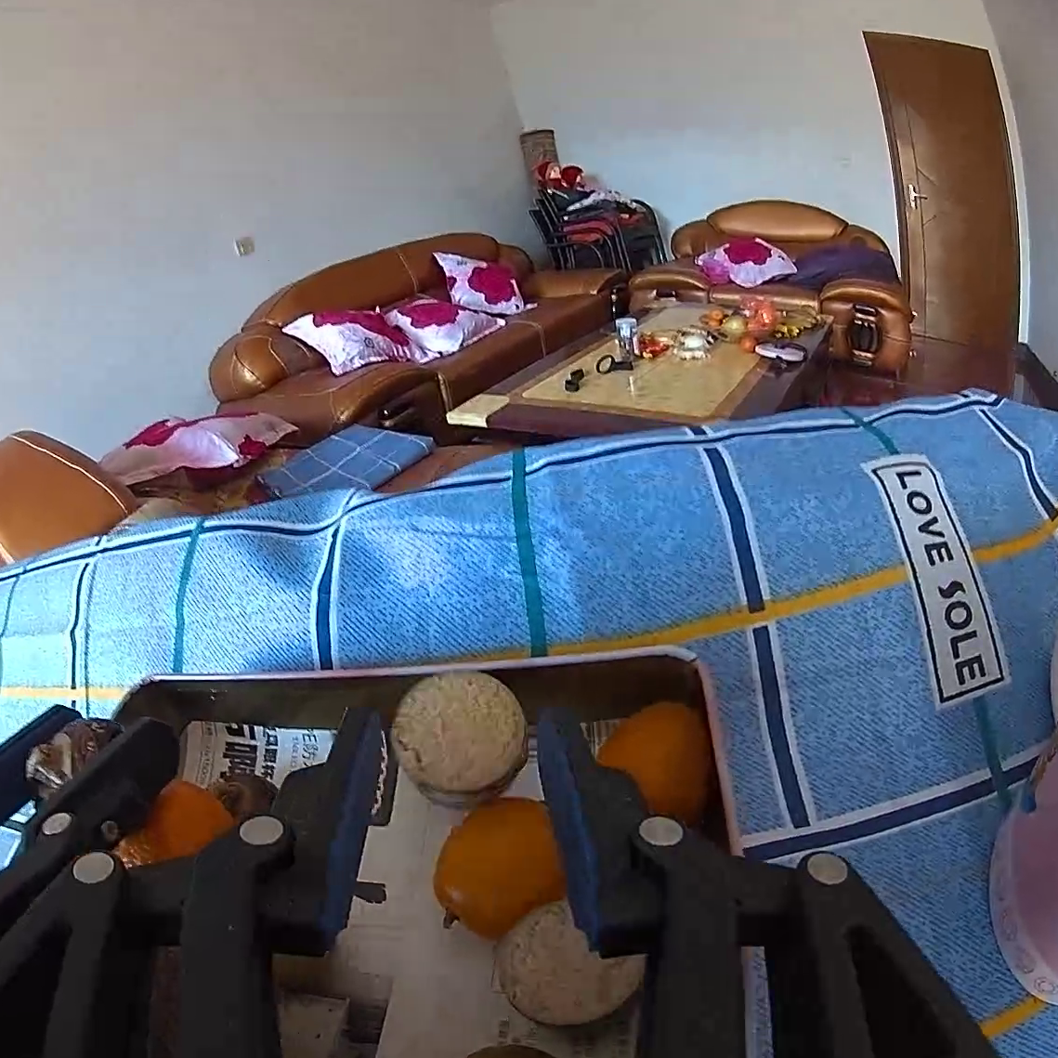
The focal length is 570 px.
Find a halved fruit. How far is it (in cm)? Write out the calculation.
Pixel: (458, 750)
Edge pixels: (440, 674), (481, 798)
Apparent size = sqrt((481 - 440)**2 + (798 - 674)**2) = 131 px
Physical size ~ 3.4 cm
Distance from the camera = focal length * physical size / apparent size = 570 * 3.4 / 131 = 14.8 cm
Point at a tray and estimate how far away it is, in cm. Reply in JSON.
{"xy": [281, 678], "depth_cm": 17.8}
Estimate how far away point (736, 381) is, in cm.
123.1
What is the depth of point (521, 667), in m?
0.159
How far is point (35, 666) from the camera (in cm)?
25.7
